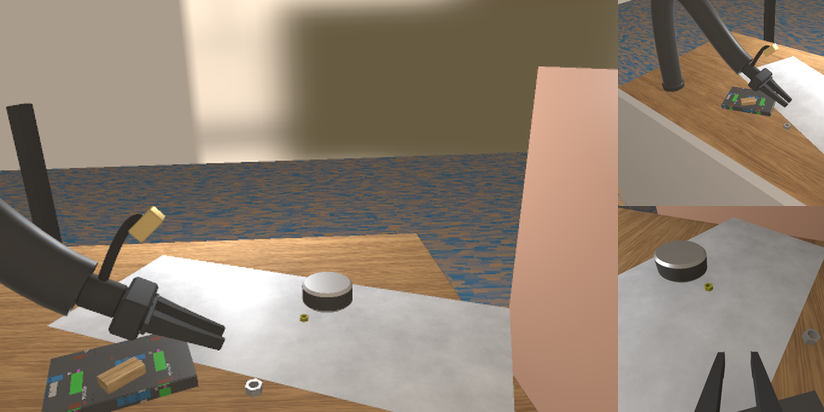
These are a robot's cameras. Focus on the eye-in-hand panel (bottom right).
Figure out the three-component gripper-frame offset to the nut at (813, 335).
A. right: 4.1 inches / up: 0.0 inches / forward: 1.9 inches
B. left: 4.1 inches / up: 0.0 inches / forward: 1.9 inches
A
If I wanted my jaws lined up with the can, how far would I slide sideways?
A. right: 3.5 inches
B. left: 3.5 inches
B
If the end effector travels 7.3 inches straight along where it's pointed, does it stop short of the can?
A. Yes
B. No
B
